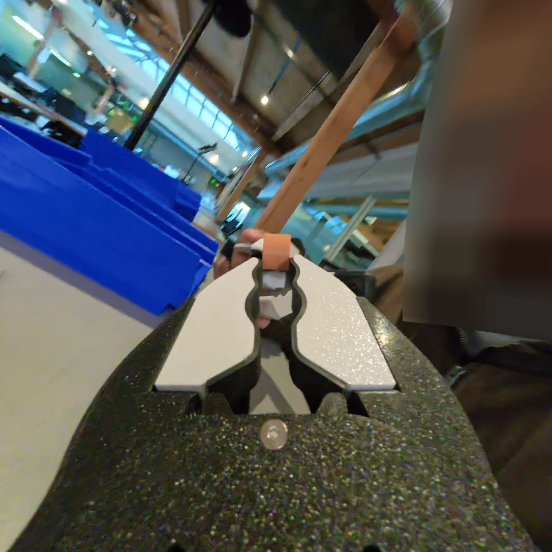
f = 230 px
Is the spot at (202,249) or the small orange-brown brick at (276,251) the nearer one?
The small orange-brown brick at (276,251).
